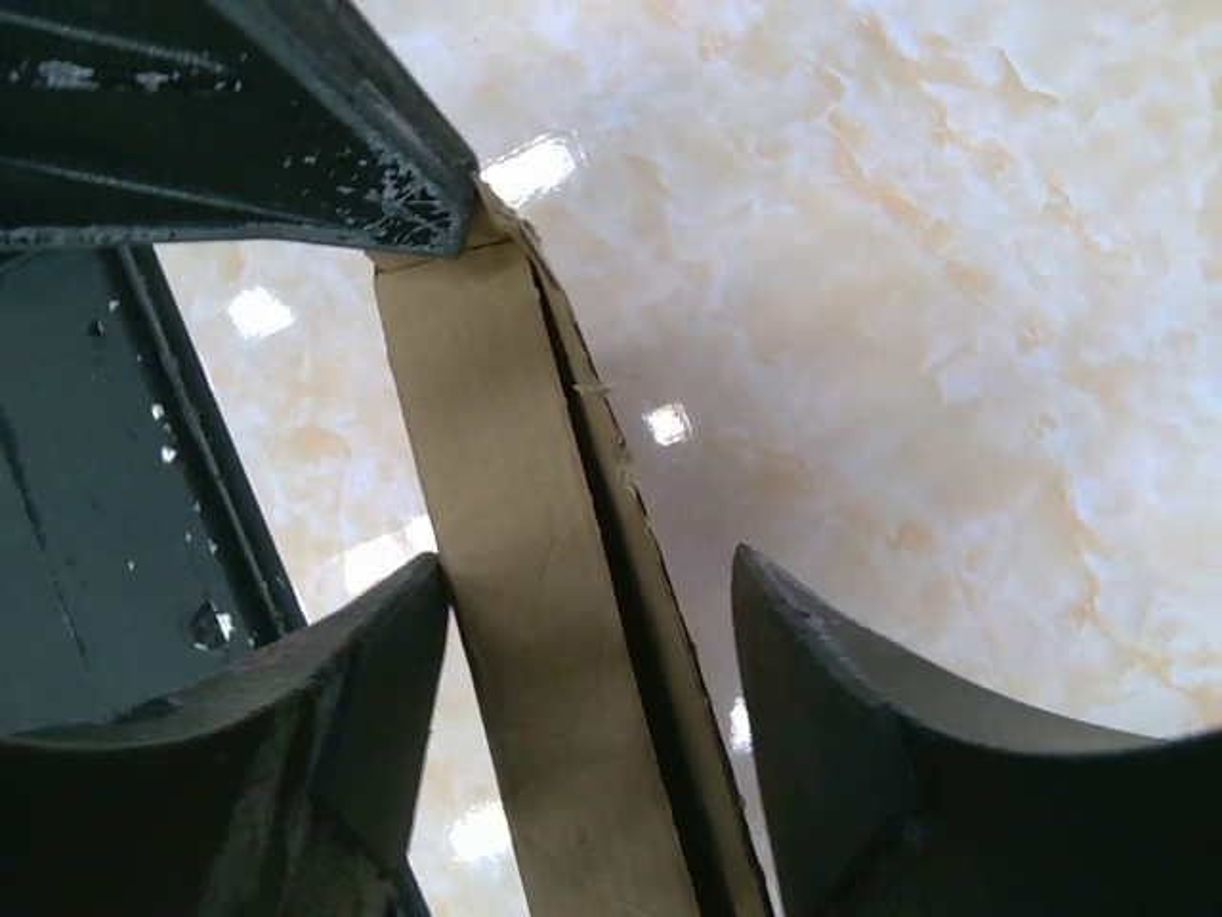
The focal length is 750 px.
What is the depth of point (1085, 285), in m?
0.248
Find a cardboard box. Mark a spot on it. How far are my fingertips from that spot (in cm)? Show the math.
Where the fingertips would meet: pixel (592, 566), depth ≈ 14.9 cm
Cardboard box: pixel (608, 753), depth ≈ 12.6 cm
Ahead = object depth - fingertip depth = 12.6 - 14.9 = -2.3 cm
Right of the fingertips ≈ 0.3 cm
Down from the fingertips ≈ 2.8 cm
Distance = √(ahead² + right² + down²) = √((-2.3)² + 0.3² + 2.8²) = 3.6 cm
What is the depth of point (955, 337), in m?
0.252
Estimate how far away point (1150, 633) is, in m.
0.244
